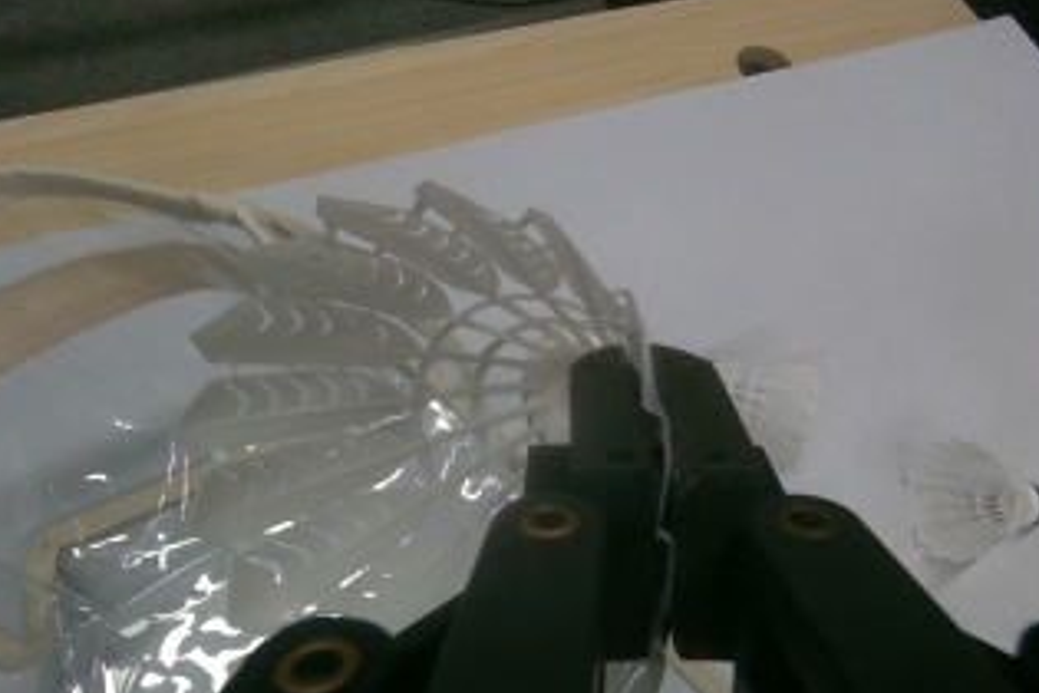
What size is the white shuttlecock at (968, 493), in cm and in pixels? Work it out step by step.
Actual span ≈ 6.3 cm
Opposite edges: (943, 443), (995, 546)
Span in the image = √((995 − 943)² + (546 − 443)²) = 115 px
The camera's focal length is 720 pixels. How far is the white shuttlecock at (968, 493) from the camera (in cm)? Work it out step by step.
Distance from the camera = focal length × actual span ÷ span in the image = 720 × 6.3 ÷ 115 = 39.4 cm
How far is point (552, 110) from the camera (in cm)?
49.3
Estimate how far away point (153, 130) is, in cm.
42.0
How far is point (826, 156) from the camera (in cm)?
50.2
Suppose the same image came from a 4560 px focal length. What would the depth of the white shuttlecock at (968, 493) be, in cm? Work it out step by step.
Distance from the camera = focal length × actual span ÷ span in the image = 4560 × 6.3 ÷ 115 = 249.8 cm
